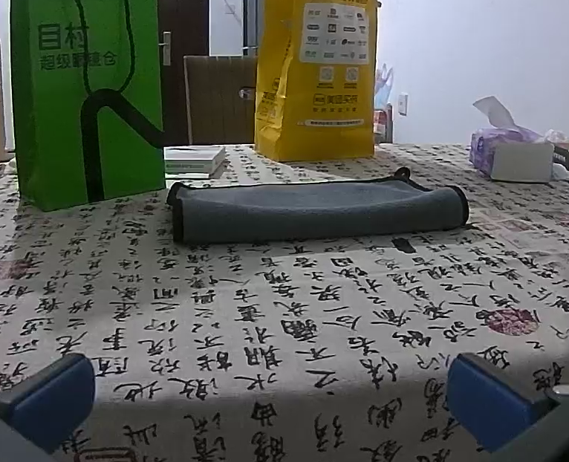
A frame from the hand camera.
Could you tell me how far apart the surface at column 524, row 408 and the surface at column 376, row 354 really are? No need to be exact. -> Close to 22 centimeters.
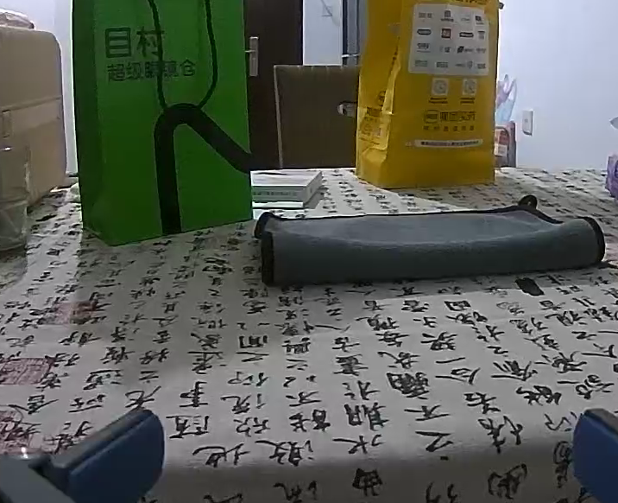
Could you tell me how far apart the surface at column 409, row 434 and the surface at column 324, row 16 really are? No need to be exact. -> Close to 472 centimeters.
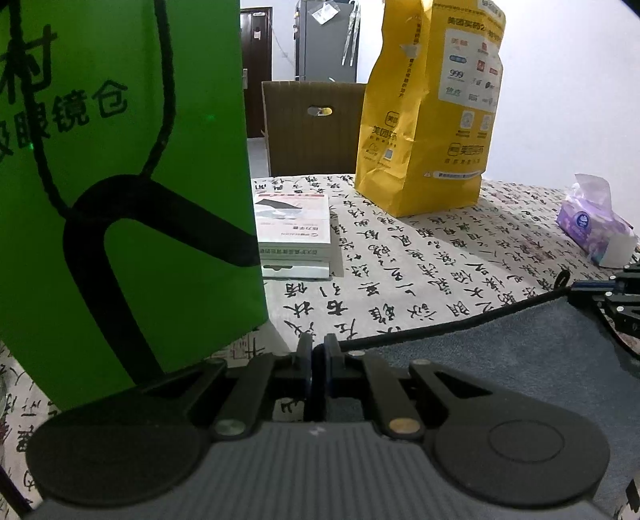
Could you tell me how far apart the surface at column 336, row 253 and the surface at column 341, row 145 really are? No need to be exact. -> Close to 83 centimeters.
